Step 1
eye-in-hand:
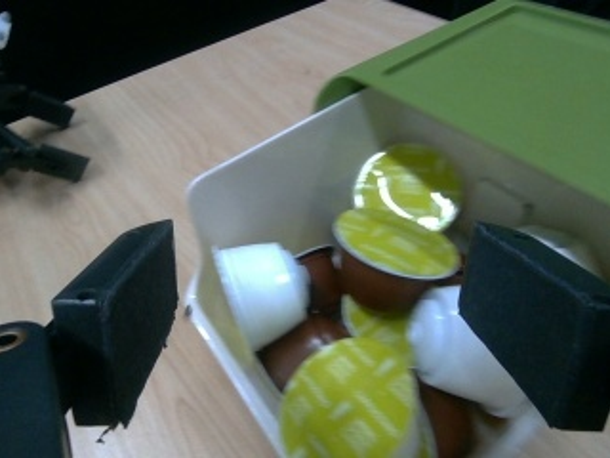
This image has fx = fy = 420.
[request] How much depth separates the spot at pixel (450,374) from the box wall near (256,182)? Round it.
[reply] It's 0.04 m farther away.
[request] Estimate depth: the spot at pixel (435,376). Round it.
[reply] The depth is 0.16 m.
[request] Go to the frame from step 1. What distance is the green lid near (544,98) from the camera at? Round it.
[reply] 0.18 m from the camera.
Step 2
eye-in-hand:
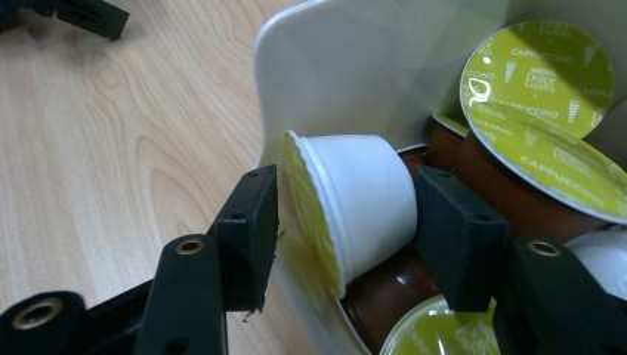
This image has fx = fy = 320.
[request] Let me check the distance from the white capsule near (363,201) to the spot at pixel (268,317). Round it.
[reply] 0.09 m
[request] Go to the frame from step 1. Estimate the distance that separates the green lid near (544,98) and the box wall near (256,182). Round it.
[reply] Close to 0.13 m.
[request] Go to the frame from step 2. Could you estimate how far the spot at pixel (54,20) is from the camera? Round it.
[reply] The camera is 0.26 m from the spot at pixel (54,20).
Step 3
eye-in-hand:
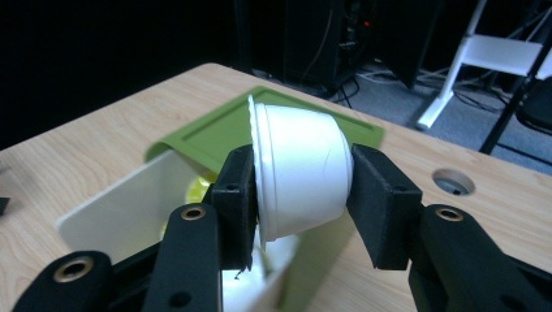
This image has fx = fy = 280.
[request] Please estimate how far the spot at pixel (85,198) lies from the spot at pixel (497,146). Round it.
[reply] I'd say 1.68 m.
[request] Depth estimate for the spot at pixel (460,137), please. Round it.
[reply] Close to 1.46 m.
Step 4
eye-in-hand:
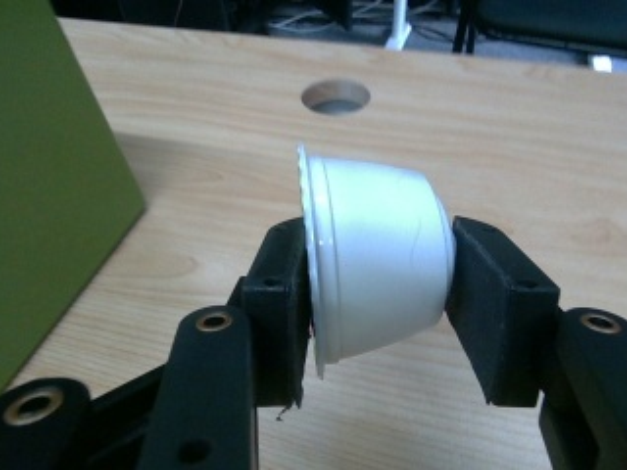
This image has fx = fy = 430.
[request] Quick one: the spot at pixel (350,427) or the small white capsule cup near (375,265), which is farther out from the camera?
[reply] Probably the spot at pixel (350,427).
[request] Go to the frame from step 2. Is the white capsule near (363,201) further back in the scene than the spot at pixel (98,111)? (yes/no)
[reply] no
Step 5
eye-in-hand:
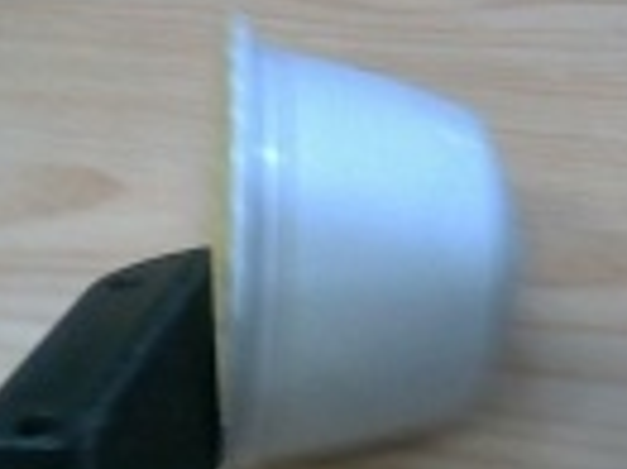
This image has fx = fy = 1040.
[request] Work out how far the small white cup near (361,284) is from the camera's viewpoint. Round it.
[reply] The camera is 0.11 m from the small white cup near (361,284).
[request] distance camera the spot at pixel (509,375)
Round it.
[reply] 0.13 m or so.
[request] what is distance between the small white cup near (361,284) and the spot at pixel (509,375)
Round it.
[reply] It comes to 0.03 m.
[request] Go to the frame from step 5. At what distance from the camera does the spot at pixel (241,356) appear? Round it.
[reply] 0.09 m or so.
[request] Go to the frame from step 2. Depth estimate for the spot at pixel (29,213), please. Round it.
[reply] I'd estimate 0.17 m.
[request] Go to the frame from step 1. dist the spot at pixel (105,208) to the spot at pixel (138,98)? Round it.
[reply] ~0.17 m
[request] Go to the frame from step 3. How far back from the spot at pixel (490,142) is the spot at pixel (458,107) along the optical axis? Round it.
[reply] The spot at pixel (458,107) is 0.74 m farther back.
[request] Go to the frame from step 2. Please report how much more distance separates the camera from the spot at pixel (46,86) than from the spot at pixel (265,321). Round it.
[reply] Looks like 0.08 m.
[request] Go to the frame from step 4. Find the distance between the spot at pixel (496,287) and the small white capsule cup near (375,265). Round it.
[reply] About 0.02 m apart.
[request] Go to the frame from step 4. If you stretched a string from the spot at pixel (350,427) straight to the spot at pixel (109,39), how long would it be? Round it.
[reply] About 0.40 m apart.
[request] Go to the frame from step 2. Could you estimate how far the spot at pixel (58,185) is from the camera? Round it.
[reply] Looks like 0.18 m.
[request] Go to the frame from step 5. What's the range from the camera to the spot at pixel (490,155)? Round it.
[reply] It's about 0.12 m away.
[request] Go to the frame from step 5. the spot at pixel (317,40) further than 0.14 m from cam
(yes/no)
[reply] yes
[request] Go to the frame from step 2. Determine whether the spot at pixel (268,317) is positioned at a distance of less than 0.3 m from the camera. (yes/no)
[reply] yes
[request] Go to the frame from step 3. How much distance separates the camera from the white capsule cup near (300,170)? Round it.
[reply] Maybe 0.09 m.
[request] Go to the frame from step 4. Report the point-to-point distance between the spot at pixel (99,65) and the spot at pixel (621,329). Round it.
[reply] approx 0.41 m
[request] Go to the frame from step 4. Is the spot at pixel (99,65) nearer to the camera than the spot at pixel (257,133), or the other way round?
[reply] The spot at pixel (257,133), I think.
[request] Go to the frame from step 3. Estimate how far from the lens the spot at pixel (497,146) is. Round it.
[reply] Depth: 1.38 m.
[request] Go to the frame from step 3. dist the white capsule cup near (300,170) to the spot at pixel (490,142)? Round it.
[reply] Roughly 1.12 m.
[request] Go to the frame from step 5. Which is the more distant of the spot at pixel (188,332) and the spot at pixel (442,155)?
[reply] I'd go with the spot at pixel (442,155).
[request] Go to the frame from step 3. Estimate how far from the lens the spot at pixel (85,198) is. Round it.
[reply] Maybe 0.35 m.
